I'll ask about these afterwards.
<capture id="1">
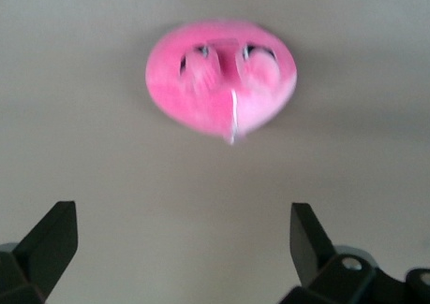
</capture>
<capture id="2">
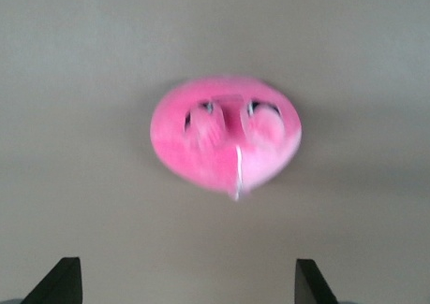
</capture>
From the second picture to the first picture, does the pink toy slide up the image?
yes
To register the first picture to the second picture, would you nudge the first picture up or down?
down
